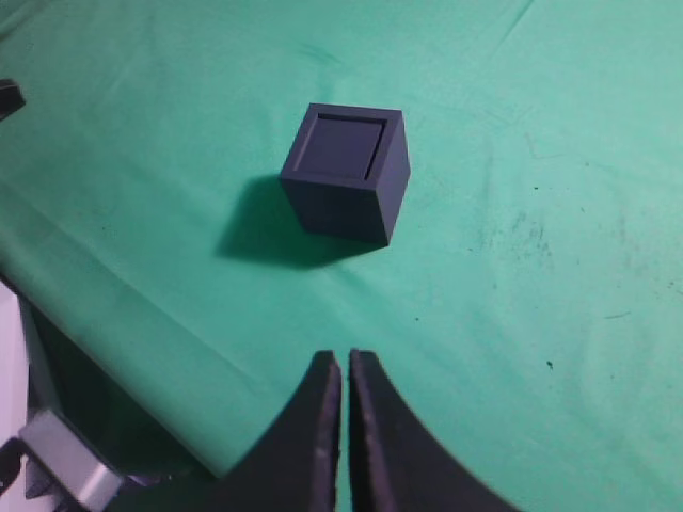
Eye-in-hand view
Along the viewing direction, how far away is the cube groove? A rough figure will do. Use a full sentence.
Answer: The distance from the camera to the cube groove comes out to 0.41 m.
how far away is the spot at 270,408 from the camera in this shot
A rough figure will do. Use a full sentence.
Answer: The spot at 270,408 has a depth from the camera of 0.40 m.
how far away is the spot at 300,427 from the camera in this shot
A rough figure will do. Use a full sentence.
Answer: The distance from the camera to the spot at 300,427 is 0.08 m.
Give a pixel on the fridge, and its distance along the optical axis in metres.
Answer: There isn't a fridge in this view.
